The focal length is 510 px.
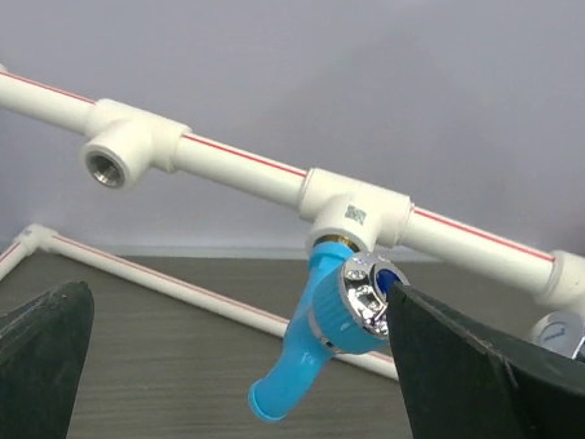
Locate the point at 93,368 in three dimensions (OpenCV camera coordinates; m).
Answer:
(-0.246, 0.184, 0.602)

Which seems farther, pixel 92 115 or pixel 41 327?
pixel 92 115

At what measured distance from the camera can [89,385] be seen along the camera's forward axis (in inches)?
23.04

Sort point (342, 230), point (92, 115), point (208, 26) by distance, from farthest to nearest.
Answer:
point (208, 26)
point (92, 115)
point (342, 230)

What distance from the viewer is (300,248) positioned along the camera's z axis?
858 millimetres

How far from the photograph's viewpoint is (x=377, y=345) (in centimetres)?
20.6

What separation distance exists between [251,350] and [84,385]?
214 mm

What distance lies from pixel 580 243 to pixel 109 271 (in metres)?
0.843

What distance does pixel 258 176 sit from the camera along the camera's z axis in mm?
312

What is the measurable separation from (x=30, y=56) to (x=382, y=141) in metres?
0.478

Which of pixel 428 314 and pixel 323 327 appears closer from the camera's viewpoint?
pixel 428 314

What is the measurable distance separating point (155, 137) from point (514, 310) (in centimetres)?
70.2

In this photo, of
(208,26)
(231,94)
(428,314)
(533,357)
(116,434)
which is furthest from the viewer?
(231,94)

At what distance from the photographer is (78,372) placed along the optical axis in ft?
0.441

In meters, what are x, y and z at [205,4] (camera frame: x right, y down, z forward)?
(-0.099, -0.246, 0.579)

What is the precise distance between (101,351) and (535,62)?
687 mm

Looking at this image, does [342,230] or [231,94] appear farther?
[231,94]

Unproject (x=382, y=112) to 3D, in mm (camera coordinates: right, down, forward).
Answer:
(124, -147, 719)

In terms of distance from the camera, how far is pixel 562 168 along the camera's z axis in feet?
2.776

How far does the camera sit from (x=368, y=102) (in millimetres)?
704

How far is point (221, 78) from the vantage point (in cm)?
64.1

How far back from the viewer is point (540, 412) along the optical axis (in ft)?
0.250

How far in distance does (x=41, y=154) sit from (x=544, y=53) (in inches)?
27.01
